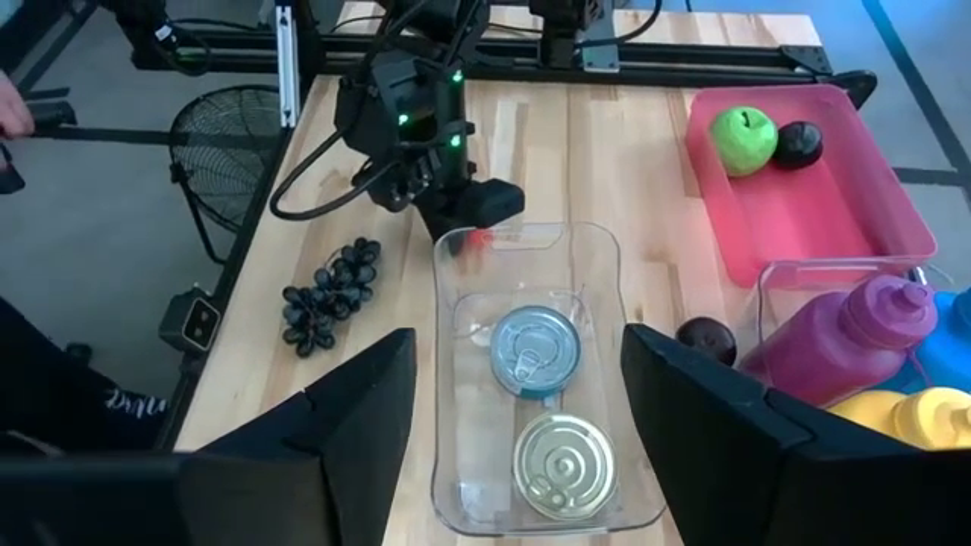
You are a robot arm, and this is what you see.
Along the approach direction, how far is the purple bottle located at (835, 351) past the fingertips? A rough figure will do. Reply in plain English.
Roughly 22 centimetres.

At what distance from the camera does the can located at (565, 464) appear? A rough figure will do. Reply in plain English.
Close to 42 centimetres.

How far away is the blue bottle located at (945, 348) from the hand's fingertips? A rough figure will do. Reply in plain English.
The blue bottle located at (945, 348) is 41 centimetres away.

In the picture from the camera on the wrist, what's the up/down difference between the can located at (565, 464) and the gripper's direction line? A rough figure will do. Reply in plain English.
24 centimetres down.

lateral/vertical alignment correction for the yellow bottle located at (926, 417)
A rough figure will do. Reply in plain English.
Translate 25 centimetres to the right and 13 centimetres down.

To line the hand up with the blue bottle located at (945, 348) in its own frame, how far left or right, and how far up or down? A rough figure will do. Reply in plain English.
The sideways and vertical offset from the gripper's axis to the blue bottle located at (945, 348) is 32 centimetres to the right and 12 centimetres down.

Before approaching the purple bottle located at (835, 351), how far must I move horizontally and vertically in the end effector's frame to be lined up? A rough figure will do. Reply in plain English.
The in-plane displacement from the gripper axis to the purple bottle located at (835, 351) amounts to 24 centimetres to the right and 12 centimetres down.

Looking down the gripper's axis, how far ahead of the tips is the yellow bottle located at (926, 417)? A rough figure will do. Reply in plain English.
About 14 centimetres, forward only.

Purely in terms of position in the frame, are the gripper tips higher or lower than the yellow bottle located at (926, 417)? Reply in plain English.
The gripper tips are higher in the frame.

